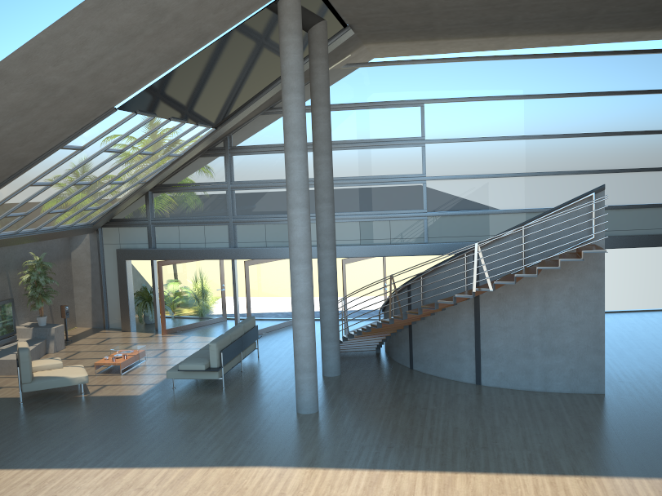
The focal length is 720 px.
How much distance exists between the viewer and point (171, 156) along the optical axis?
17178 millimetres

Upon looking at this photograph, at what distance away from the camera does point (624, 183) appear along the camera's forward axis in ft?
58.0

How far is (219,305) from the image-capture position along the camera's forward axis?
20.7 meters

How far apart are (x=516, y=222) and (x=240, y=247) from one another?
6959mm

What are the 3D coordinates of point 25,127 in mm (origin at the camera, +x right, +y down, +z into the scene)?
(-4598, -1813, 10969)

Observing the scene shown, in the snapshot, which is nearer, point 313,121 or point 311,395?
point 311,395

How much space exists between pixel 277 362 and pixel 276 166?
207 inches

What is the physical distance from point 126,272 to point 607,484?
14.2 m

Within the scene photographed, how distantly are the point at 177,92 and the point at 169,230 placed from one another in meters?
6.85

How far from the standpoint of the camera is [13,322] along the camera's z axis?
17.3 metres

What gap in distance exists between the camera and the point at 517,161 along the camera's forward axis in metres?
17.6

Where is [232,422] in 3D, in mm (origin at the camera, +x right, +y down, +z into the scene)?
(-1623, 2865, 11880)

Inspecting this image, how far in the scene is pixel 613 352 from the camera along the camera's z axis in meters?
15.4

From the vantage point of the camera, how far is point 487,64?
17.5 metres

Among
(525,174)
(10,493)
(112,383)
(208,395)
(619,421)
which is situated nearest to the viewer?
(10,493)

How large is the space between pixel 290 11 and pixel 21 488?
799 centimetres

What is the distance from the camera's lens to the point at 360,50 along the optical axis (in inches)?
704

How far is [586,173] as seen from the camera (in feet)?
57.7

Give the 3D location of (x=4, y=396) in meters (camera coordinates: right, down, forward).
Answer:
(-6.31, 2.86, 14.01)

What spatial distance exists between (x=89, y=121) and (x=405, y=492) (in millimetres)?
7885

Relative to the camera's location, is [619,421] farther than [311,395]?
No

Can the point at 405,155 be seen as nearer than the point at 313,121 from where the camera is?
No

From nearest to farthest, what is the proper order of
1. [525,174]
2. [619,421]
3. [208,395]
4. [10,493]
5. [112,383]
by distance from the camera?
[10,493], [619,421], [208,395], [112,383], [525,174]
